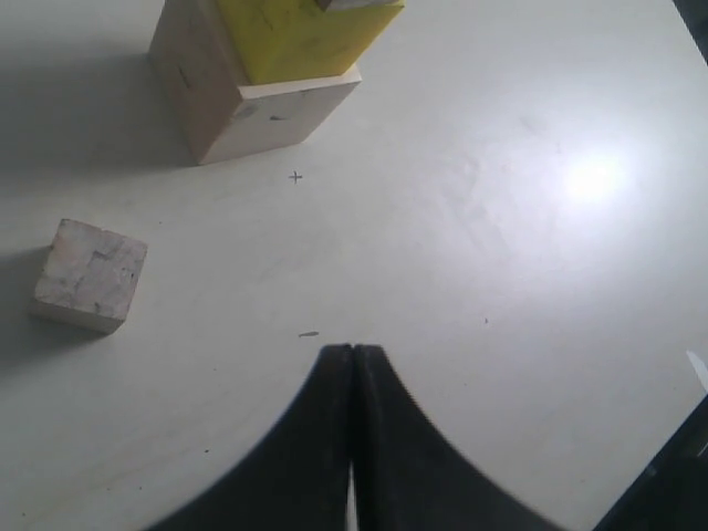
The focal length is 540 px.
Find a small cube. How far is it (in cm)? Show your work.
Location: (84, 290)
Edges: (74, 324), (103, 230)
Span in pixels = sqrt((103 - 74)^2 + (324 - 230)^2) = 98 px
Actual span: about 4.6 cm
Distance = focal length * actual span / span in pixels = 540 * 4.6 / 98 = 25.3 cm
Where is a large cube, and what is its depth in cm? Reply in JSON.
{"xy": [232, 118], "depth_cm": 28.6}
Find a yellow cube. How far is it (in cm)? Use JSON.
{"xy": [285, 39], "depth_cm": 24.4}
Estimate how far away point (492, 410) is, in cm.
38.8
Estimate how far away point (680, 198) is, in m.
0.617
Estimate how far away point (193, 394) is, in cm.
28.9
